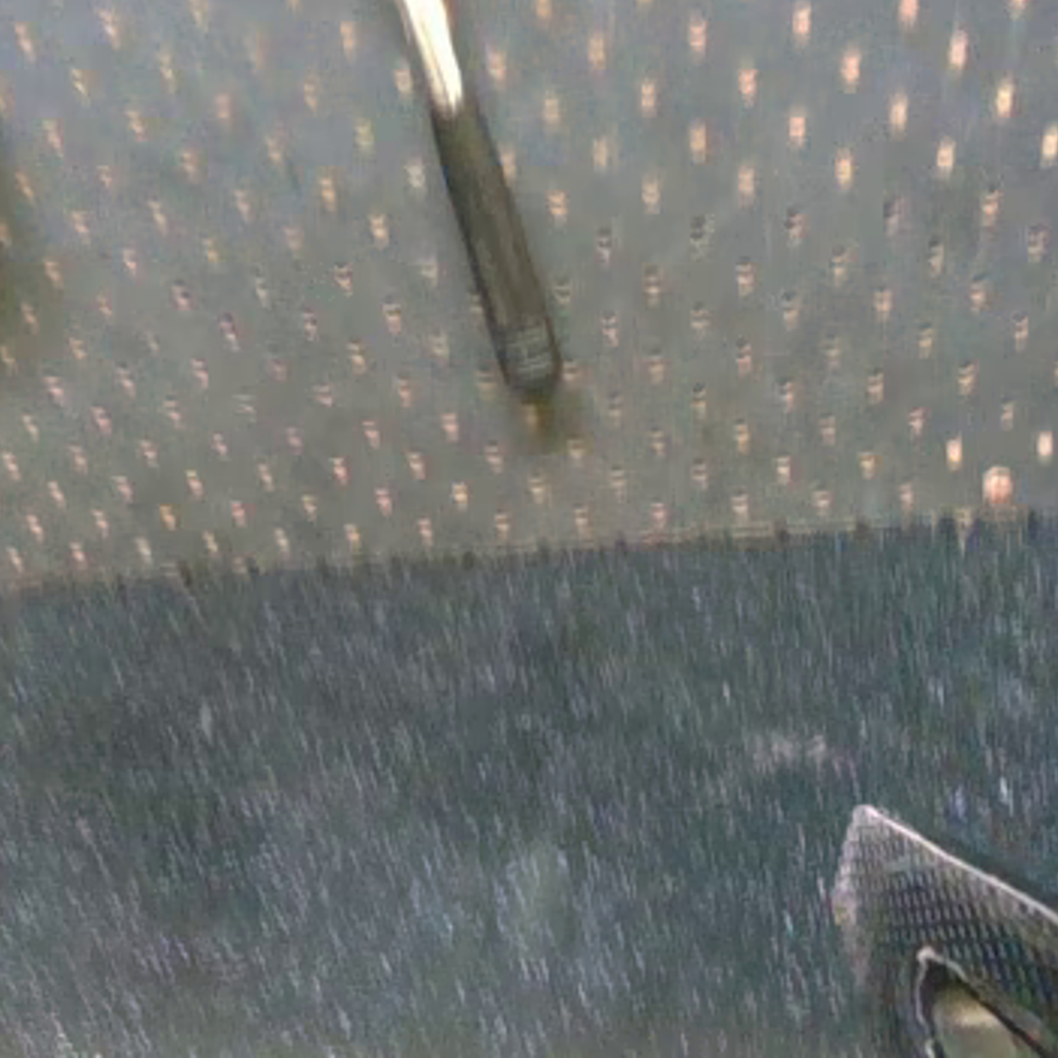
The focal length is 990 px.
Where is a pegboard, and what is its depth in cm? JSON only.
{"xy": [947, 209], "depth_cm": 26.7}
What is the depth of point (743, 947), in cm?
21.8
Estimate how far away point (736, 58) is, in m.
0.25
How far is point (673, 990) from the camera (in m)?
0.21
